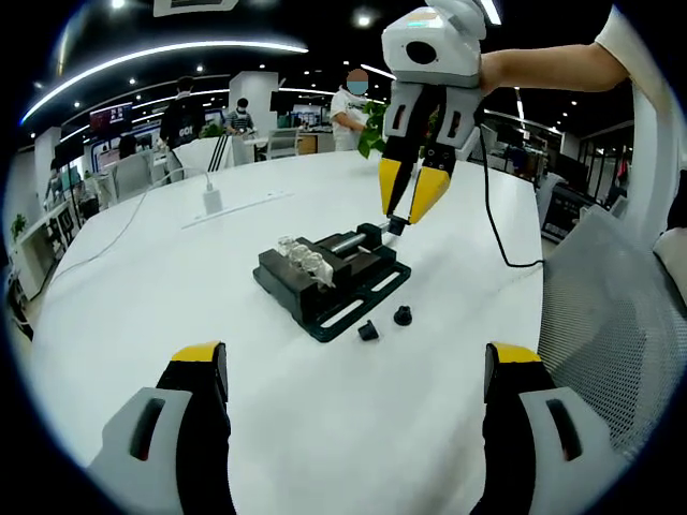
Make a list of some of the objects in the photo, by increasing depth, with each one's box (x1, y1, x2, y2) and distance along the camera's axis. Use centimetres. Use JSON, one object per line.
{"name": "small black knob", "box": [357, 320, 379, 341], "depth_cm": 19.0}
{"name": "small black knob", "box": [394, 306, 412, 326], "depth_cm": 20.9}
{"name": "clear plastic part", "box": [302, 252, 323, 275], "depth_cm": 20.9}
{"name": "clear plastic part", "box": [288, 245, 310, 267], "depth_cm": 21.8}
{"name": "clear plastic part", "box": [277, 236, 298, 258], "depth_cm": 22.8}
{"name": "black bench vise", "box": [253, 224, 411, 342], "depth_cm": 25.1}
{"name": "white power adapter", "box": [203, 180, 223, 216], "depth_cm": 41.7}
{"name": "green potted plant", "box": [359, 101, 388, 159], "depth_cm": 73.3}
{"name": "green potted plant", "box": [200, 123, 224, 138], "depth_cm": 250.9}
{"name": "gray office chair", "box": [266, 129, 299, 160], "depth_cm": 308.6}
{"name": "black monitor", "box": [269, 91, 294, 114], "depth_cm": 356.6}
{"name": "black monitor", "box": [497, 123, 524, 148], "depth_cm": 371.7}

